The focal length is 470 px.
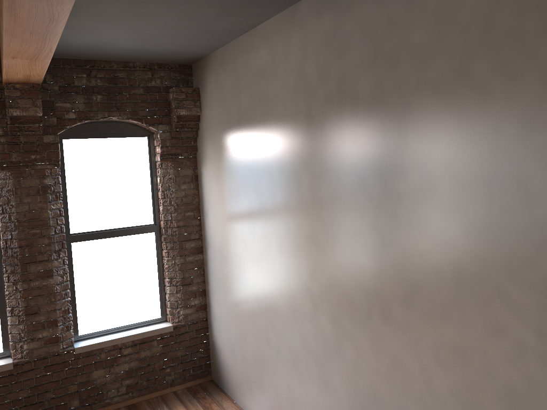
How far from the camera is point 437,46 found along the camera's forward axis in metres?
2.21

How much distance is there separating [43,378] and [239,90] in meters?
3.17

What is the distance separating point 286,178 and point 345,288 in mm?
937

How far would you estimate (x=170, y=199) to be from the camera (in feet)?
16.2

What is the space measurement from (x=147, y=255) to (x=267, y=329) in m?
1.71

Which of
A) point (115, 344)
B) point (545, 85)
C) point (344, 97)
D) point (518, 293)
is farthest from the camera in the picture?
point (115, 344)

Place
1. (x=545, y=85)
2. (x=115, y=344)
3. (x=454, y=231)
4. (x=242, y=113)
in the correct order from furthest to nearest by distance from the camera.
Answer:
1. (x=115, y=344)
2. (x=242, y=113)
3. (x=454, y=231)
4. (x=545, y=85)

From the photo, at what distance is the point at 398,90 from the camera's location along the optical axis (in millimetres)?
2449

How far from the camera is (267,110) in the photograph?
12.0 feet

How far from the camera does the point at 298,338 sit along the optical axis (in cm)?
351

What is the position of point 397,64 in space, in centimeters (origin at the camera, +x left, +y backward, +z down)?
(-64, -244, -61)

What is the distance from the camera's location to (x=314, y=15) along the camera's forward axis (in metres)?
3.03

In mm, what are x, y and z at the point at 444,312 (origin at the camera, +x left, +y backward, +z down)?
(-830, -2295, 626)

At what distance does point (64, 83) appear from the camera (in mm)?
4353

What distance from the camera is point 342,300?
300 cm

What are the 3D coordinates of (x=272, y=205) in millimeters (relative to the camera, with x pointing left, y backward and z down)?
(6, -3693, 177)

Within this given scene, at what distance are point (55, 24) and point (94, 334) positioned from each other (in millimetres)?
3288

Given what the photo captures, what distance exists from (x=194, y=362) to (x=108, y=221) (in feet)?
5.77

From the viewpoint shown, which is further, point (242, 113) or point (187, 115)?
point (187, 115)

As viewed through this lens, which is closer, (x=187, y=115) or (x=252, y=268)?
(x=252, y=268)

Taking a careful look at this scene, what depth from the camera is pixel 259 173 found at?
3843 mm

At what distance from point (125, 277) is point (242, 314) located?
1.36 m

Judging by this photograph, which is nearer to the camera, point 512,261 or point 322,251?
point 512,261
